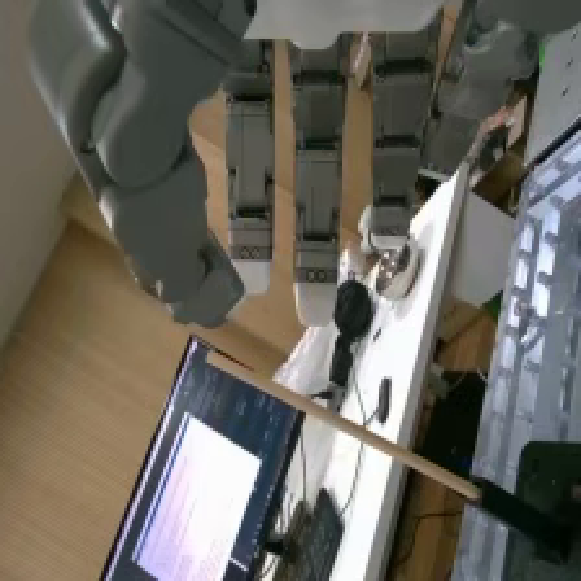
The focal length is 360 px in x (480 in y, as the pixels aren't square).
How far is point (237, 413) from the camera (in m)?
0.855
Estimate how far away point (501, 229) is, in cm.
64.3
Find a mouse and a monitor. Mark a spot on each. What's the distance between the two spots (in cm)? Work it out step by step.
Mouse: pixel (385, 403), depth ~ 59.6 cm
Monitor: pixel (206, 499), depth ~ 82.4 cm
Difference across the image ~ 42.2 cm
Depth difference = 82.4 - 59.6 = 22.8 cm
Distance = sqrt(difference across the image**2 + depth difference**2) = sqrt(42.2**2 + 22.8**2) = 48.0 cm
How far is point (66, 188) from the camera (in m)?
2.401
